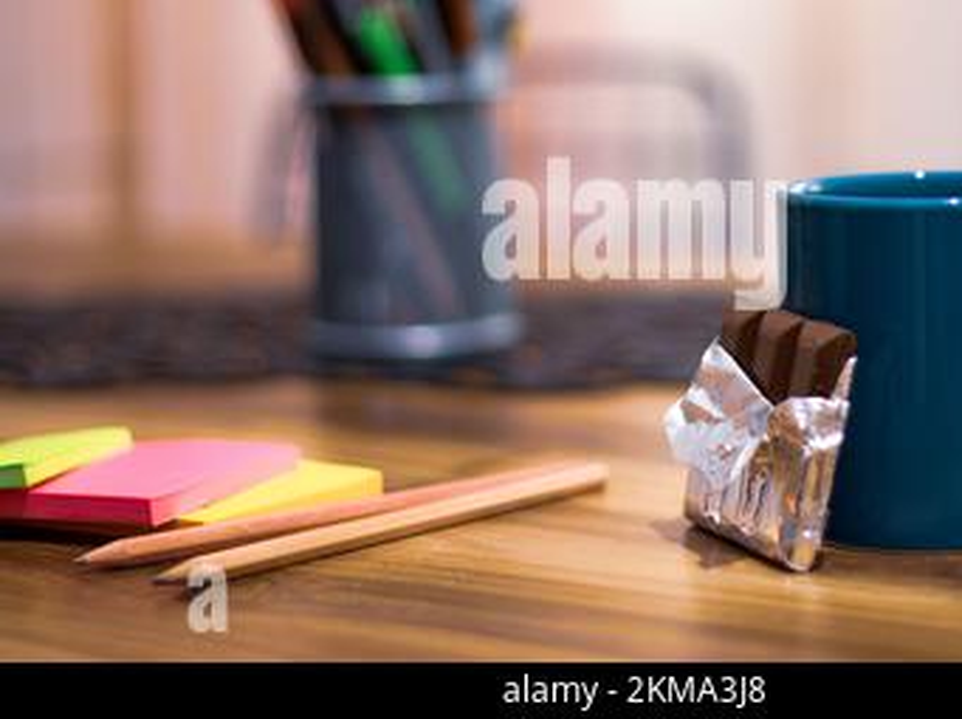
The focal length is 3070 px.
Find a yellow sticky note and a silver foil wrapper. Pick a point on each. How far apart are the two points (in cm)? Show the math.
Yellow sticky note: at (291, 492), depth ≈ 81.4 cm
Silver foil wrapper: at (757, 461), depth ≈ 76.9 cm
Offset in the image plane ≈ 12.2 cm
Depth offset = 81.4 − 76.9 = 4.5 cm
Total distance = √(offset in the image plane² + depth offset²) = √(12.2² + 4.5²) = 13.0 cm
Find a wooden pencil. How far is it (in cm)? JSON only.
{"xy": [289, 520], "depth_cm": 79.1}
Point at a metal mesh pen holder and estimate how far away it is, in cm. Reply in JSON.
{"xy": [404, 221], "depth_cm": 114.6}
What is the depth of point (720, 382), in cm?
79.0
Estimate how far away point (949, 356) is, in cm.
77.2
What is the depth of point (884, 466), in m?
0.774
